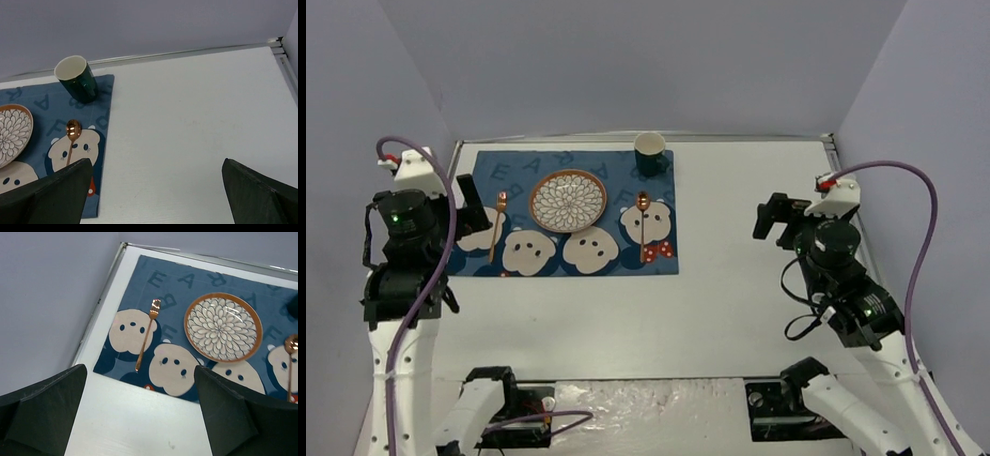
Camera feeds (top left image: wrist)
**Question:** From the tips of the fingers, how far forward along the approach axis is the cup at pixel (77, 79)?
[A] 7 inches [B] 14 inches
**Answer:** [B] 14 inches

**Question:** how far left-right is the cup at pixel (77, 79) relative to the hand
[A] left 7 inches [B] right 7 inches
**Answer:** [A] left 7 inches

